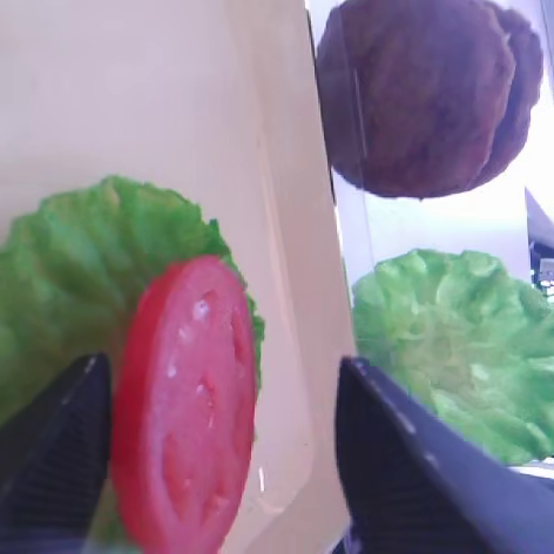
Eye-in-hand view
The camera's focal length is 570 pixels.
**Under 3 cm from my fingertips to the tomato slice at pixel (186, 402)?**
Yes

